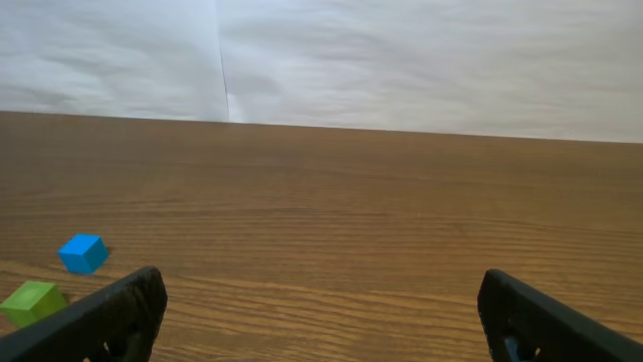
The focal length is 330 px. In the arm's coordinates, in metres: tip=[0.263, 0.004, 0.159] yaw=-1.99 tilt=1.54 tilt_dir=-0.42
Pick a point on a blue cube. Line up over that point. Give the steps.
Blue cube: pixel (82, 252)
Where the gripper would land: below the picture
Offset right in the picture: about -0.226 m
Offset up in the picture: about 0.159 m
Picture right, in the arm's axes = (cos(yaw), sin(yaw)) = (cos(-1.99), sin(-1.99)) = (-0.407, -0.913)
Picture up, in the arm's axes = (-sin(yaw), cos(yaw)) = (0.913, -0.407)
Move = offset right * picture right + offset up * picture up = -0.226 * (-0.407, -0.913) + 0.159 * (0.913, -0.407) = (0.237, 0.142) m
Goal = tip + move = (0.263, 0.004) + (0.237, 0.142) = (0.500, 0.146) m
Distance to move = sqrt(0.237^2 + 0.142^2) = 0.276 m
Lined up already (within 0.02 m)? 0.276 >= 0.02, so no
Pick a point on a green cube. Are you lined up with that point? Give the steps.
Green cube: pixel (32, 301)
Where the gripper would land: below the picture
Offset right in the picture: about -0.230 m
Offset up in the picture: about 0.102 m
Picture right, in the arm's axes = (cos(yaw), sin(yaw)) = (cos(-1.99), sin(-1.99)) = (-0.407, -0.913)
Picture up, in the arm's axes = (-sin(yaw), cos(yaw)) = (0.913, -0.407)
Move = offset right * picture right + offset up * picture up = -0.230 * (-0.407, -0.913) + 0.102 * (0.913, -0.407) = (0.187, 0.168) m
Goal = tip + move = (0.263, 0.004) + (0.187, 0.168) = (0.450, 0.172) m
Distance to move = sqrt(0.187^2 + 0.168^2) = 0.251 m
Lined up (within 0.02 m)? 0.251 >= 0.02, so no
